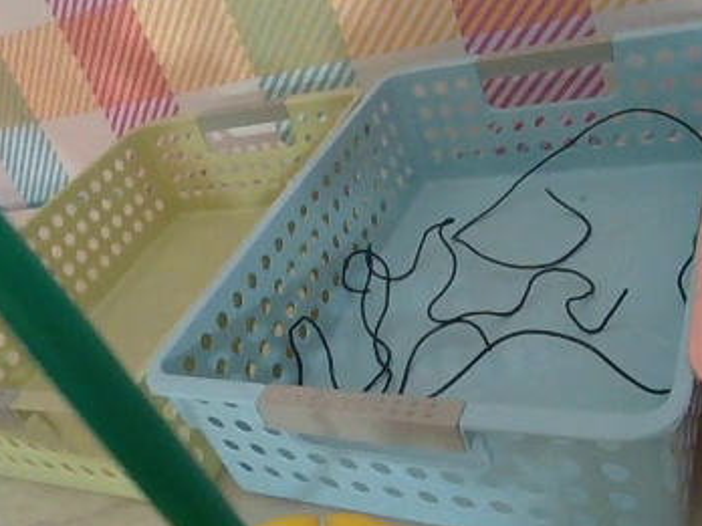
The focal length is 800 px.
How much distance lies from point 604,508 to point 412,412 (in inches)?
2.84

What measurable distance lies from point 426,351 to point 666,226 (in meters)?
0.144

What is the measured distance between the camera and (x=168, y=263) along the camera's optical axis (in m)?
0.585

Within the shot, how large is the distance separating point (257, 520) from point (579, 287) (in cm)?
19.7

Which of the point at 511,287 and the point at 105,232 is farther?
the point at 105,232

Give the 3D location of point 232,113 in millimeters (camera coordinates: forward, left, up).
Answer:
(570, 86, 108)

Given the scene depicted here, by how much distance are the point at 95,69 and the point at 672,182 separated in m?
0.490

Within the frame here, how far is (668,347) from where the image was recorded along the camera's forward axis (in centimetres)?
35.6

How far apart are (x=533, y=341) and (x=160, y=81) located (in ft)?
1.411

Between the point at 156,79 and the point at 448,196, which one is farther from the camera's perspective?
the point at 156,79

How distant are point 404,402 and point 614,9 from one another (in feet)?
1.145

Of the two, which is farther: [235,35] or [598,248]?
[235,35]

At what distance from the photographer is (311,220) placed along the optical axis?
0.436 m

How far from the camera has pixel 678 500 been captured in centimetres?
25.8

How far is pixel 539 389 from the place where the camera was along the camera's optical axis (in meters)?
0.361

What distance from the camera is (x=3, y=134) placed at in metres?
0.794

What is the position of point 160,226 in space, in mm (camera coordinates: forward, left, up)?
(624, 152, 29)

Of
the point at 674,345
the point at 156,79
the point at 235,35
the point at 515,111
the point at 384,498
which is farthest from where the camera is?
the point at 156,79

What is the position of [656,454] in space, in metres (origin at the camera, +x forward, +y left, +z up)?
(0.237, -0.089, -0.056)

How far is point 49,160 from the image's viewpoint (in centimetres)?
79.3

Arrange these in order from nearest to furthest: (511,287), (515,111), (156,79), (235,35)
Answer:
1. (511,287)
2. (515,111)
3. (235,35)
4. (156,79)

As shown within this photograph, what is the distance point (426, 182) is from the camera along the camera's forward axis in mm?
545

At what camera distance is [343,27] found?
581 mm
